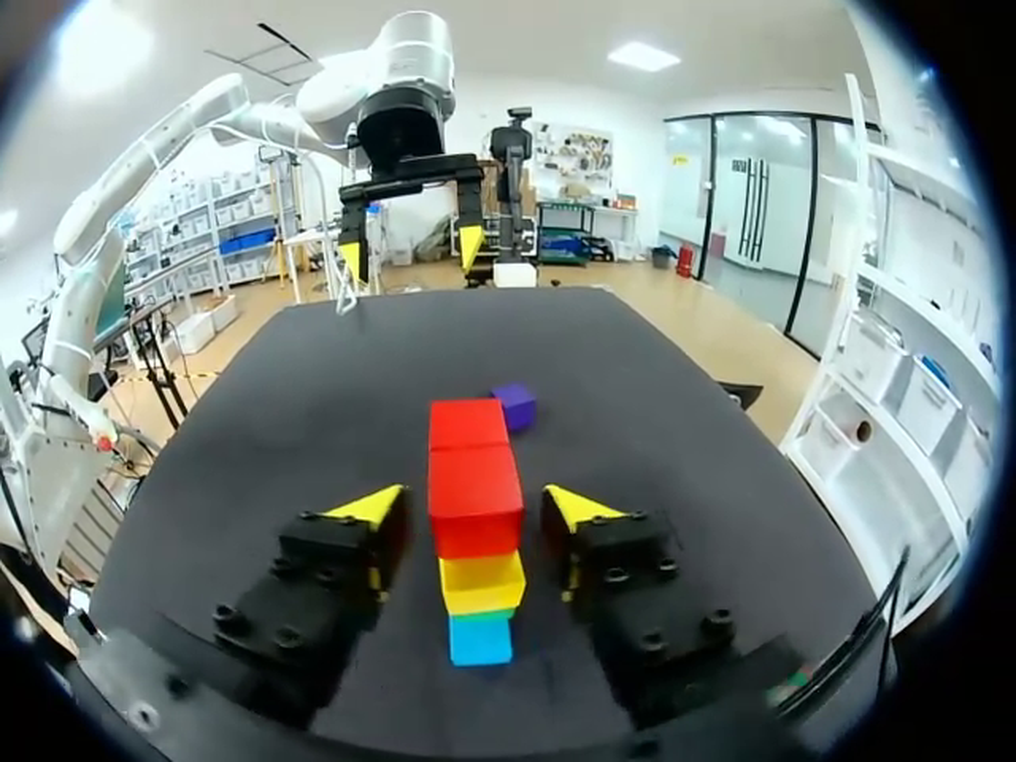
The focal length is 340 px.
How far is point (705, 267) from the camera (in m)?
3.652
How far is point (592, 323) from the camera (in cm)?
51.1
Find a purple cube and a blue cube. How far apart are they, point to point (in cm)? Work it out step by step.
Purple cube: pixel (516, 400), depth ≈ 29.4 cm
Blue cube: pixel (481, 638), depth ≈ 12.4 cm
Difference across the image ≈ 10.7 cm
Depth difference = 29.4 - 12.4 = 17.0 cm
Straight-line distance = sqrt(difference across the image^2 + depth difference^2) = sqrt(10.7^2 + 17.0^2) = 20.1 cm
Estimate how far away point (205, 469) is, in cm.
23.2
